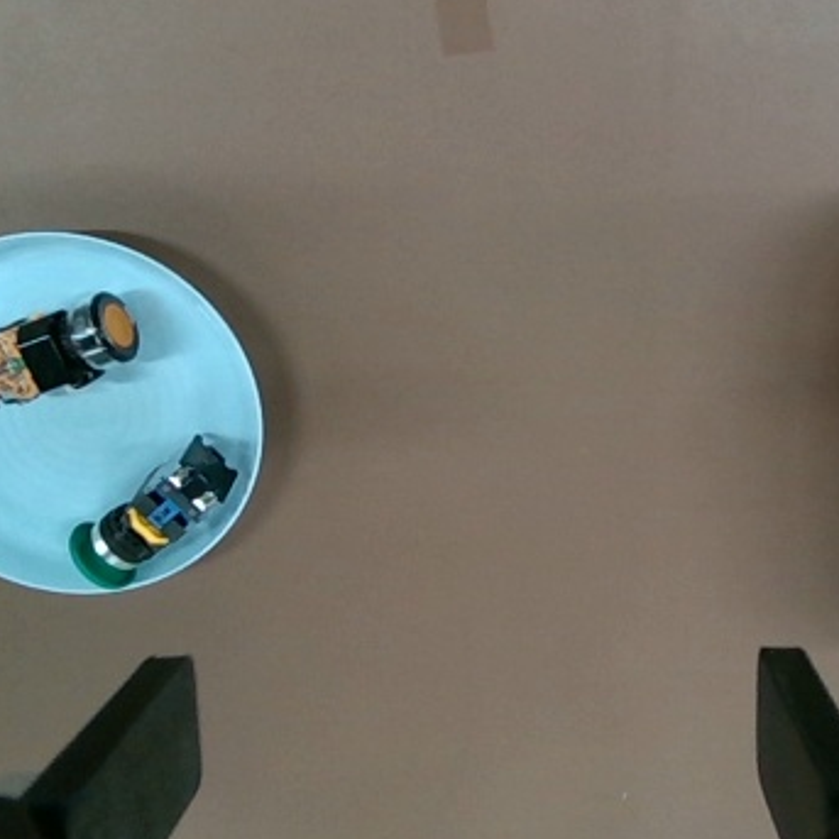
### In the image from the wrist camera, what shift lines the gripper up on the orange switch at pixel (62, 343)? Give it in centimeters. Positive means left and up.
[+21.2, +2.3]

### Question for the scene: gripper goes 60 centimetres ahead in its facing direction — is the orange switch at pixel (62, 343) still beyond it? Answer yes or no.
no

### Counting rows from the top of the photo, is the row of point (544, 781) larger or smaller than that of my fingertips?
larger

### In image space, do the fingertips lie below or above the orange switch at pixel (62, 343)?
below

